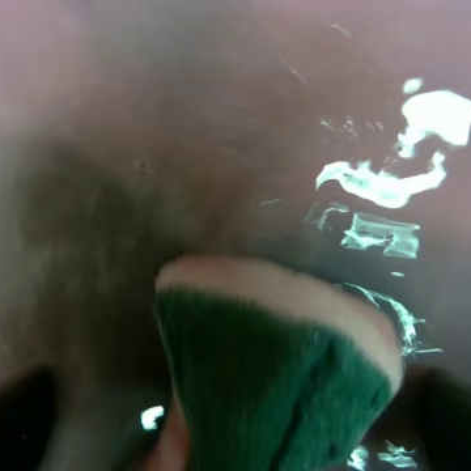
What lateral offset do the fingertips have to make up to be aligned with the green sponge, in cm? right 0.9
